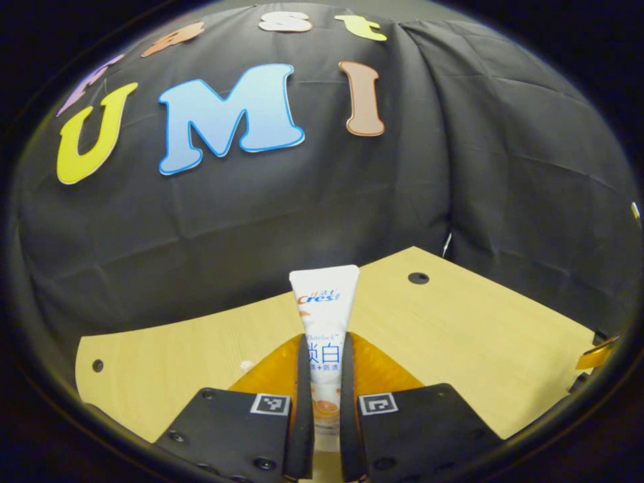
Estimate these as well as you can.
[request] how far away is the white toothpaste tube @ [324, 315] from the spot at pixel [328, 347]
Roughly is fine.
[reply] about 1 inch
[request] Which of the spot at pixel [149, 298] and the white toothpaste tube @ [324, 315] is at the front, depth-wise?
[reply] the white toothpaste tube @ [324, 315]
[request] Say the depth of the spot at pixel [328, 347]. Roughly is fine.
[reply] about 5 inches
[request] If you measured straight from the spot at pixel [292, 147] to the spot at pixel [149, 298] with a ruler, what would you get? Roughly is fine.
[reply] about 26 inches
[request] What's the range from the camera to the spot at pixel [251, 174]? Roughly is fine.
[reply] about 22 inches
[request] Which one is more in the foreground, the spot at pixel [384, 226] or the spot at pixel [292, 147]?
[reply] the spot at pixel [292, 147]
